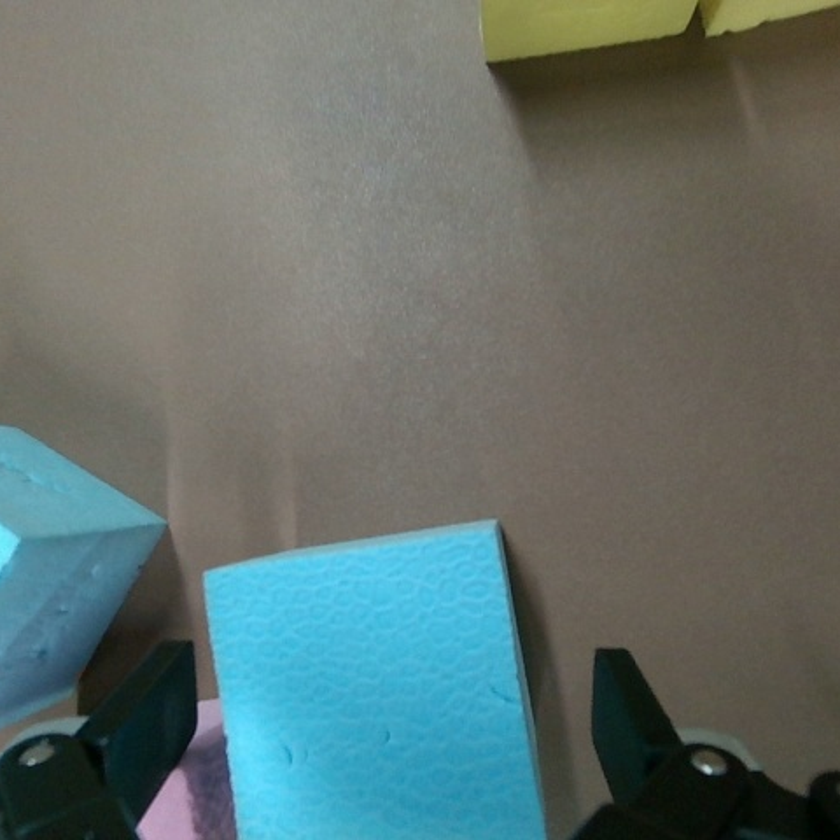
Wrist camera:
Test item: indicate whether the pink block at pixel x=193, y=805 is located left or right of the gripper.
Going by the photo, left.

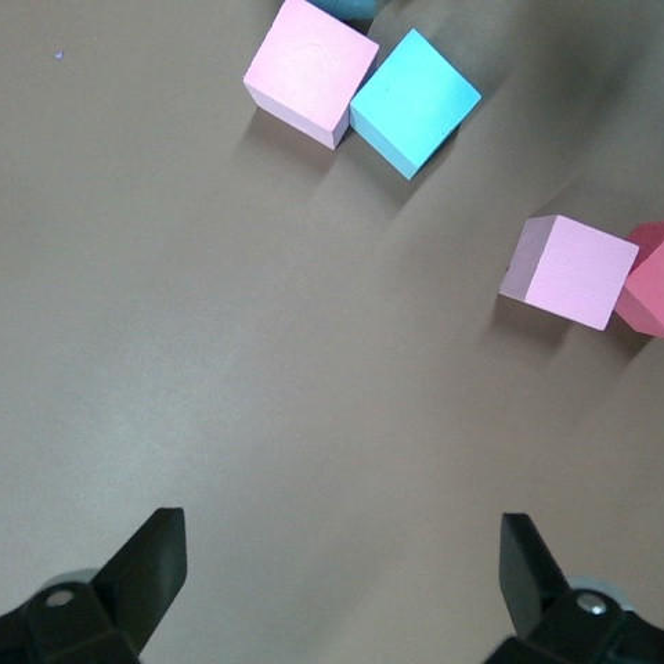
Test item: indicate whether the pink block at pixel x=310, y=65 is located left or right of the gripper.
Going by the photo, left.

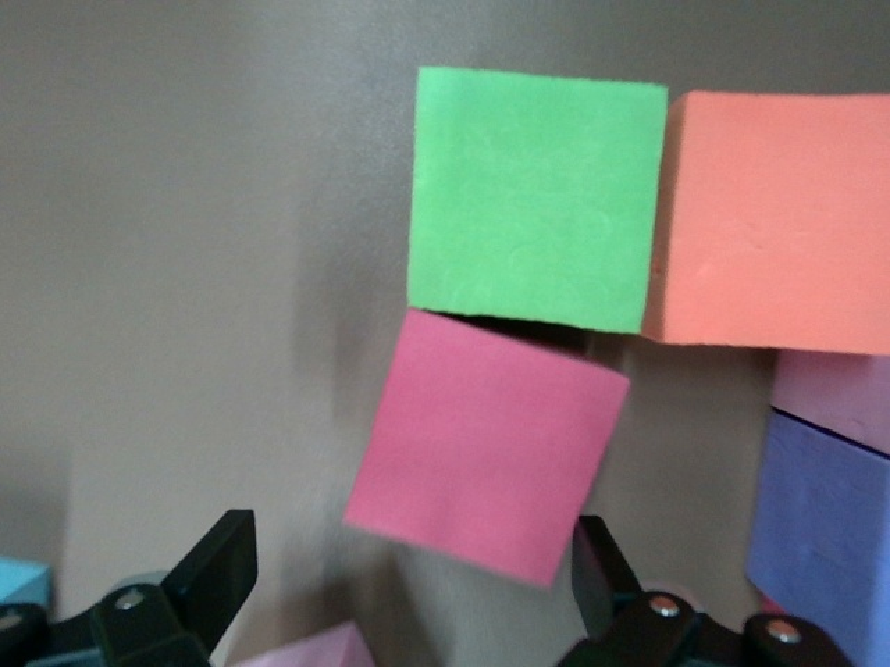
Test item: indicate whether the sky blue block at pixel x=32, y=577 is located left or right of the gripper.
Going by the photo, left.

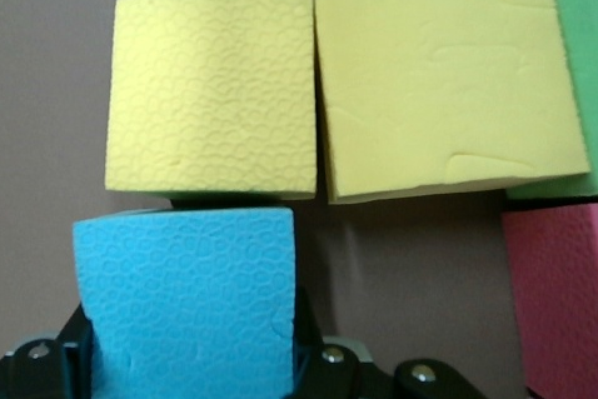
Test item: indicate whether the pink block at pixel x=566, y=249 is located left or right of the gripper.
Going by the photo, right.

